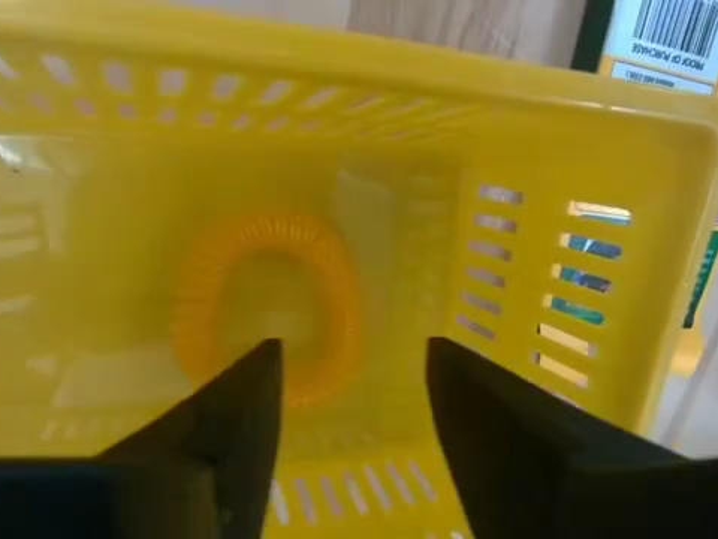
Which vertical adjustment, up or down in the camera picture, aims the jaws straight at the yellow bin near (x=151, y=186)? -> up
Along the tool's pointing axis, how far past the tip is the yellow bin near (x=151, y=186)? -> 0.8 cm
Which way should I jog the tool to line it up with the yellow bin near (x=151, y=186), left or right? -> left
